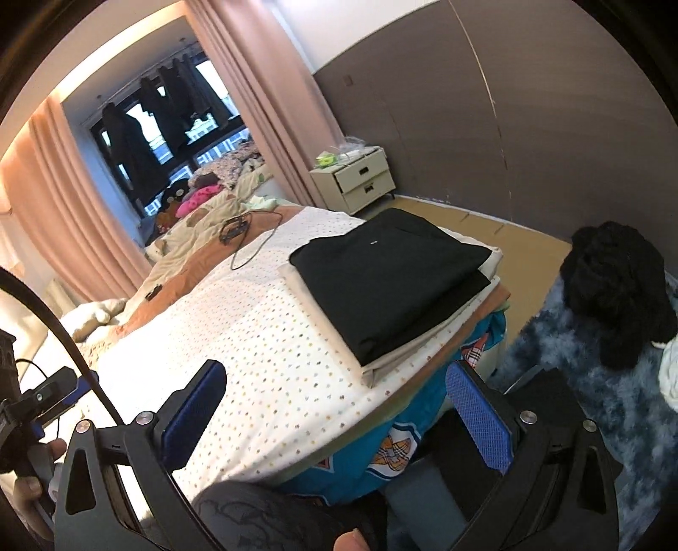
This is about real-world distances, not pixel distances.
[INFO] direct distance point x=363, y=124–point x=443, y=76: 0.80m
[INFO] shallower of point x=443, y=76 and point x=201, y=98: point x=443, y=76
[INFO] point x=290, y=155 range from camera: 1.65m
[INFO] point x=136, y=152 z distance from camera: 1.49m
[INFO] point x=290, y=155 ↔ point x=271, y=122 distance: 0.28m
